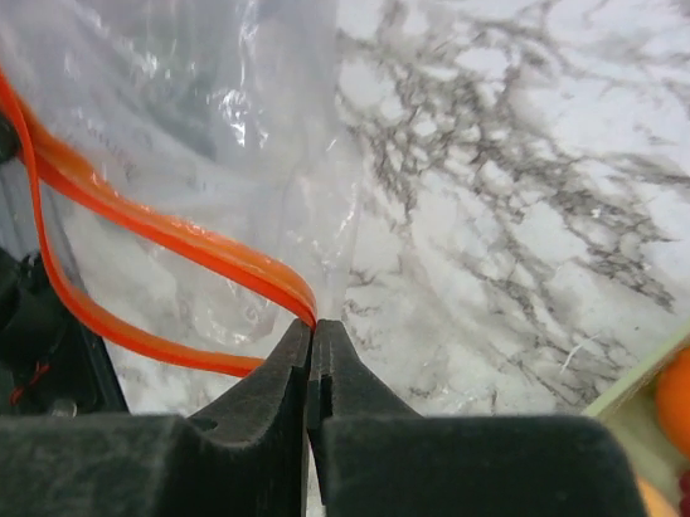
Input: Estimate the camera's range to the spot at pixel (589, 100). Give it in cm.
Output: 44.0 cm
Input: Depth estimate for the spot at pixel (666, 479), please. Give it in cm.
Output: 28.9 cm
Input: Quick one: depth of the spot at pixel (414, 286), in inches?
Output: 15.5 in
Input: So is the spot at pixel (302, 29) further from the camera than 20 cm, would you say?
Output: Yep
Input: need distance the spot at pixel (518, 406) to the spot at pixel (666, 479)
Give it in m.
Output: 0.090 m
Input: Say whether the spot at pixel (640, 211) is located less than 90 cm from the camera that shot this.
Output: Yep
